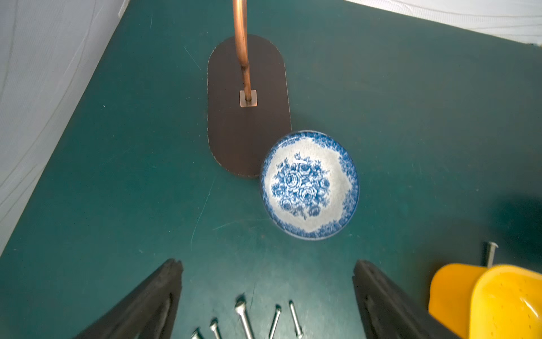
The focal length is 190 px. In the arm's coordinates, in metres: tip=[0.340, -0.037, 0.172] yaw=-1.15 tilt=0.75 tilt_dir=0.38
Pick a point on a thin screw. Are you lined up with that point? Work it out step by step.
Thin screw: at (241, 305)
Spot straight below the gripper: (264, 241)
Error right in the image ≈ -0.027 m
Error up in the image ≈ -0.068 m
Image right, in the arm's axes = (cos(yaw), sin(yaw)) = (cos(-1.15), sin(-1.15)) = (0.408, -0.913)
Image up, in the arm's axes = (-sin(yaw), cos(yaw)) = (0.913, 0.408)
Move = error right · image right + error up · image up = -0.027 · (0.408, -0.913) + (-0.068) · (0.913, 0.408) = (-0.073, -0.003) m
New position = tip + move = (0.340, -0.037) + (-0.073, -0.003) = (0.267, -0.040) m
Length of the move = √((-0.073)² + (-0.003)²) = 0.073 m
Lined up (within 0.02 m)? 0.073 ≥ 0.02, so no
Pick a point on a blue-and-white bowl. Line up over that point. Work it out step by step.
Blue-and-white bowl: at (309, 186)
Spot straight below the gripper: (264, 241)
Error right in the image ≈ 0.063 m
Error up in the image ≈ 0.066 m
Image right, in the arm's axes = (cos(yaw), sin(yaw)) = (cos(-1.15), sin(-1.15)) = (0.408, -0.913)
Image up, in the arm's axes = (-sin(yaw), cos(yaw)) = (0.913, 0.408)
Move = error right · image right + error up · image up = 0.063 · (0.408, -0.913) + 0.066 · (0.913, 0.408) = (0.086, -0.031) m
New position = tip + move = (0.340, -0.037) + (0.086, -0.031) = (0.426, -0.068) m
Length of the move = √(0.086² + (-0.031)²) = 0.091 m
Lined up before the move (within 0.02 m)? 0.091 ≥ 0.02, so no
